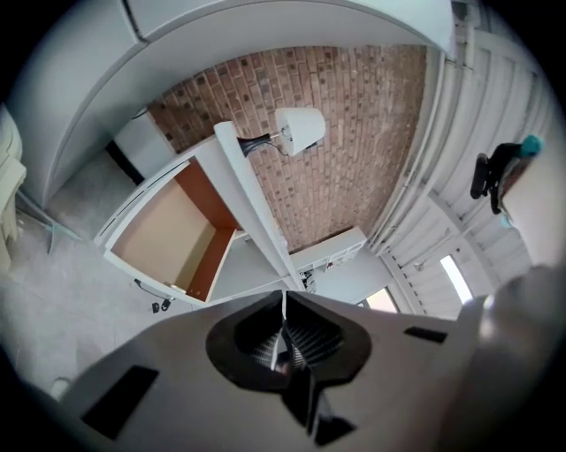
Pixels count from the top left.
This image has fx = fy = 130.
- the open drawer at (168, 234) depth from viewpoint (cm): 32.1
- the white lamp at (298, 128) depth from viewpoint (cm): 44.6
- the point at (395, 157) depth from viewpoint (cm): 119.9
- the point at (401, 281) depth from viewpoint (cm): 236.2
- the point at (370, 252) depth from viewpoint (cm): 299.0
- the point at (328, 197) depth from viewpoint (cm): 139.2
